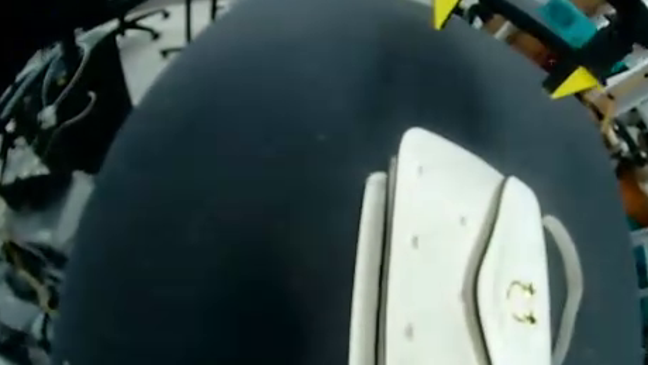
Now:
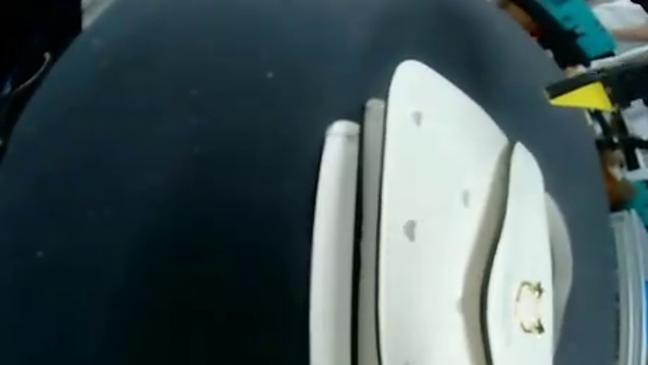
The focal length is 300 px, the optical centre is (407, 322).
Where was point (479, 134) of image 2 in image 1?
[473, 176]
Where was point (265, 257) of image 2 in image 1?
[323, 273]
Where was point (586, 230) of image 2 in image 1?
[601, 246]
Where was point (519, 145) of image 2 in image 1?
[509, 178]
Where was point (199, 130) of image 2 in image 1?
[268, 181]
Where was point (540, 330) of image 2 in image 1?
[532, 321]
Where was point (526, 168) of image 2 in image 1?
[517, 196]
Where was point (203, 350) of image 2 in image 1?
[276, 335]
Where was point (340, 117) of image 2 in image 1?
[375, 169]
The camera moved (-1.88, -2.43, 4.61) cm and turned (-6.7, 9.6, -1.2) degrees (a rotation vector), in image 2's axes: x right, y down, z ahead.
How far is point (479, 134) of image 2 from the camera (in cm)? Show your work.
Same point in image 1: (473, 176)
Lens distortion: too large to triangulate
Estimated depth ≈ 12.2 cm
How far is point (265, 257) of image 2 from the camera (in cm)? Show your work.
Same point in image 1: (323, 273)
Lens distortion: too large to triangulate
Estimated depth ≈ 12.0 cm
